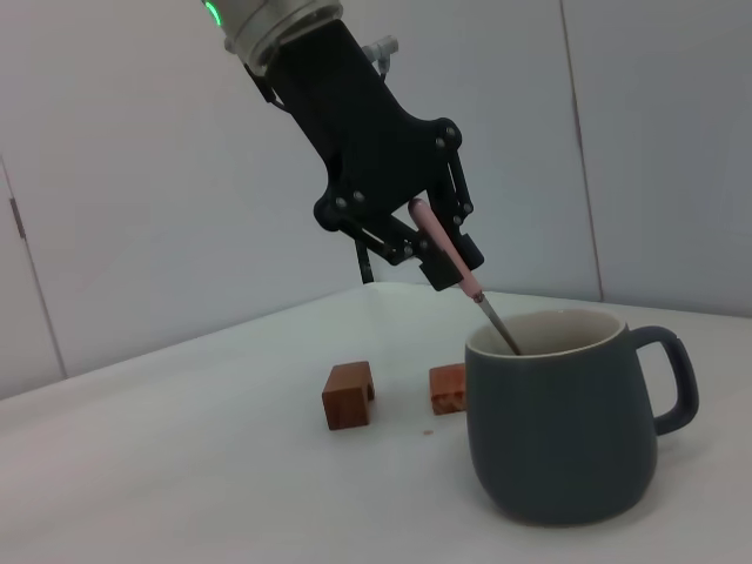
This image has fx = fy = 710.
The cup — how wide is it in reality in cm?
About 12.7 cm
What distance is the cup from the camera at in cm?
About 33.3 cm
